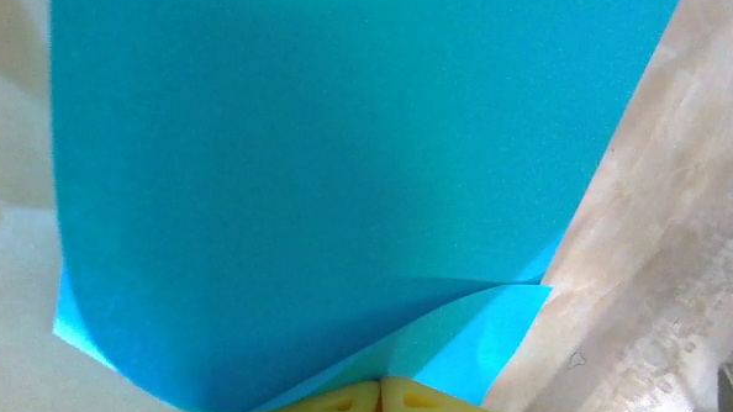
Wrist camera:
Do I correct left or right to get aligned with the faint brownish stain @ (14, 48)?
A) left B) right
A
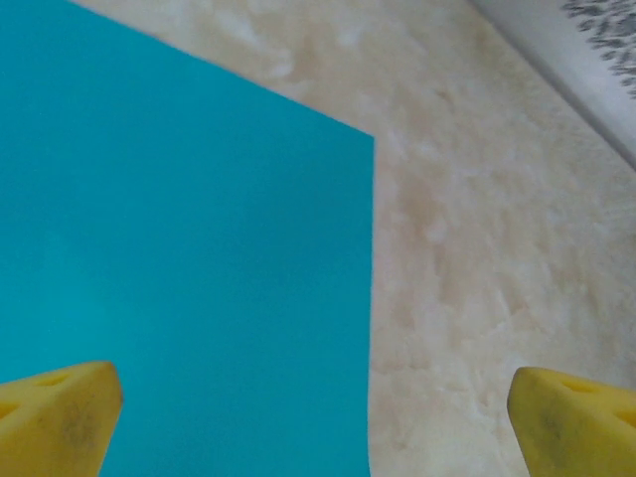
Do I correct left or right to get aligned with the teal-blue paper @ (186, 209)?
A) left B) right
A
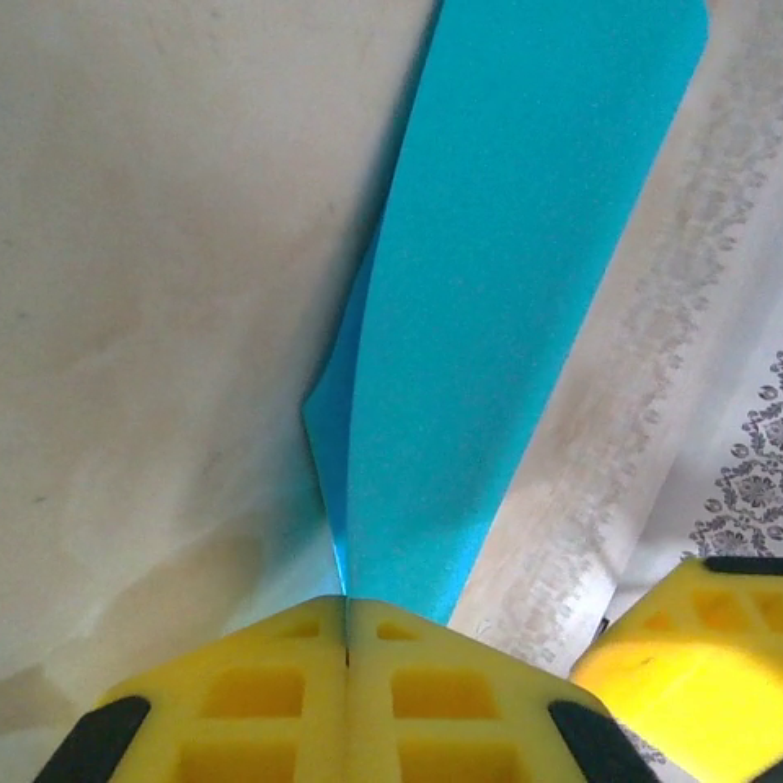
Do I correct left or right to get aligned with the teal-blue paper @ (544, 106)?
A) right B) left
A
